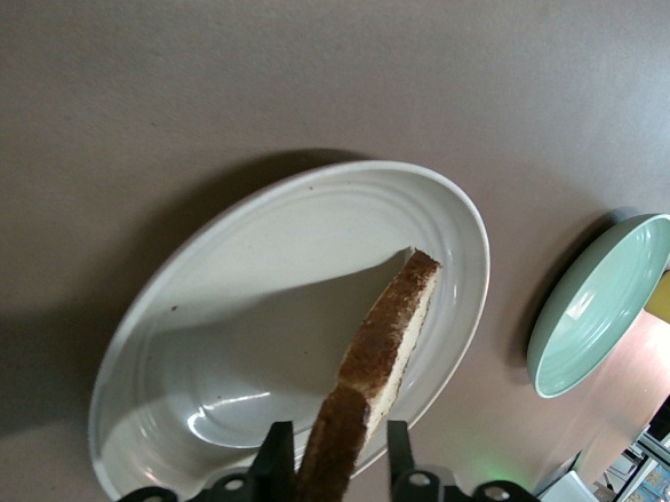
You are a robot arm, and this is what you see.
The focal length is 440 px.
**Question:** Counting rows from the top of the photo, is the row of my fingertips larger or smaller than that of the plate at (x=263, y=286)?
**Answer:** larger

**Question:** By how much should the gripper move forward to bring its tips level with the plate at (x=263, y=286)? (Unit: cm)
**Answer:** 2 cm

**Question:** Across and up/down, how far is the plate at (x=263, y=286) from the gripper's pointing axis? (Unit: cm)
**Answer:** left 3 cm / up 6 cm

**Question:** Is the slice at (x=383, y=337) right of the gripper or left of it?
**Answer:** right

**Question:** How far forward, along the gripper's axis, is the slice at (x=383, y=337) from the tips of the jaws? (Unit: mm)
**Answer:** 17 mm

